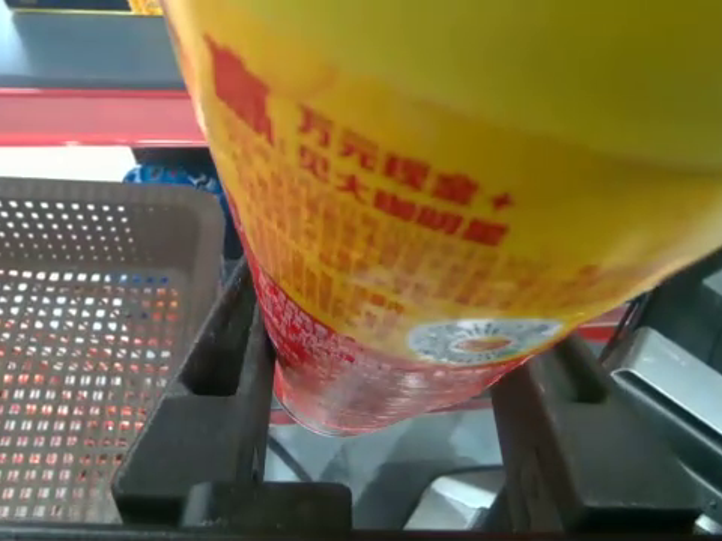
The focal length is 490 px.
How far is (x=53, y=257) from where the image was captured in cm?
36.7

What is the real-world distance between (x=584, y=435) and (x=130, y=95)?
349mm

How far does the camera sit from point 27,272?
37.3 centimetres

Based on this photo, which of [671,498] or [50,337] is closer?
[671,498]

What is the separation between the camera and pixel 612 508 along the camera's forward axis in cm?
6.4

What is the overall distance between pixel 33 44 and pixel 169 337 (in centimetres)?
22.9

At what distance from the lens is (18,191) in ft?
1.084

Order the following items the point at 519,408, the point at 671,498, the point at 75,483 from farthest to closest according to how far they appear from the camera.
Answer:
1. the point at 75,483
2. the point at 519,408
3. the point at 671,498

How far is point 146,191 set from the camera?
35.1cm

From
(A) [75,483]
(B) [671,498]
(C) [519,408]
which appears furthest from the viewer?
(A) [75,483]

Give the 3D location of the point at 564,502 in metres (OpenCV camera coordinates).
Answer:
(0.028, 0.032, 0.068)

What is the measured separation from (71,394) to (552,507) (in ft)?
1.204

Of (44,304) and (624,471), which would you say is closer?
(624,471)

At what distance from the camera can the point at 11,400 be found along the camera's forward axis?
0.336 m

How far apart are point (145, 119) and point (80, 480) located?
252 mm

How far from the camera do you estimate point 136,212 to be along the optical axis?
0.350 m

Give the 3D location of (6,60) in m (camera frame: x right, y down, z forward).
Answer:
(-0.238, -0.141, 0.319)

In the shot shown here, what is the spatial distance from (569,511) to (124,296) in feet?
1.243

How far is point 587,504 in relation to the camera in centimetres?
6.4

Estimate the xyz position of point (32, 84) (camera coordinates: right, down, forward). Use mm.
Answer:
(-216, -122, 314)

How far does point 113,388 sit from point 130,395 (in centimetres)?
1.3

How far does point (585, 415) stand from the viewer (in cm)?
7.5

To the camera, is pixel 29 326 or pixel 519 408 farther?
pixel 29 326
